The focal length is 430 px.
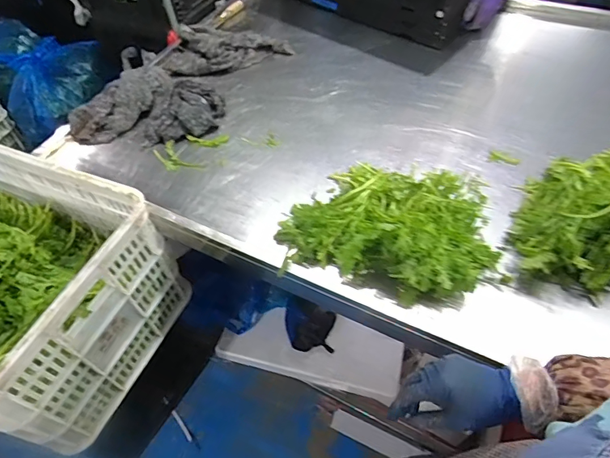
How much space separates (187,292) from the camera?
3.227ft

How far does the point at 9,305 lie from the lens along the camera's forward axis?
81.3 centimetres

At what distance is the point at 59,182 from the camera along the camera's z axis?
0.850 meters

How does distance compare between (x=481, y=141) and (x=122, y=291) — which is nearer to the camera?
(x=122, y=291)

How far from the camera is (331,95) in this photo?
1034 mm

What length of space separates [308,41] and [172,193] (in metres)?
0.595

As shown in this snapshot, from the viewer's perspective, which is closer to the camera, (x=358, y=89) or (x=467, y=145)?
(x=467, y=145)

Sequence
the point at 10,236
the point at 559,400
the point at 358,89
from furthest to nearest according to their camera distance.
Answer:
the point at 358,89, the point at 10,236, the point at 559,400

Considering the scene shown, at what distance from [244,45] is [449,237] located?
2.537 feet

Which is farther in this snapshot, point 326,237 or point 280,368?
point 280,368

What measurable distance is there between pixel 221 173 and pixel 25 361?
48.0 cm

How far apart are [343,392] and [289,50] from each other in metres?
0.941

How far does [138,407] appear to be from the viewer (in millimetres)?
1376

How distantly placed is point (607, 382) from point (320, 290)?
1.317 ft

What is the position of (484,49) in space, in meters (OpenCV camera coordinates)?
(0.446, -0.444, 1.064)

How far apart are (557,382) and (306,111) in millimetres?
751

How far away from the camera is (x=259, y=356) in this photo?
122.7 centimetres

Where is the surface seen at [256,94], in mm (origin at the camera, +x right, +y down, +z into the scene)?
(-121, -334, 1069)

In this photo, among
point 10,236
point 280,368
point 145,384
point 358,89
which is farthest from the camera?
point 145,384

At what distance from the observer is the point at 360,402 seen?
3.873ft

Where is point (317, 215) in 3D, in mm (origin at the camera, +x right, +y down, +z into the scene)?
(20, -22, 707)

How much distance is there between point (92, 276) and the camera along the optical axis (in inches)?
27.38

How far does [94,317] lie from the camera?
2.385 ft
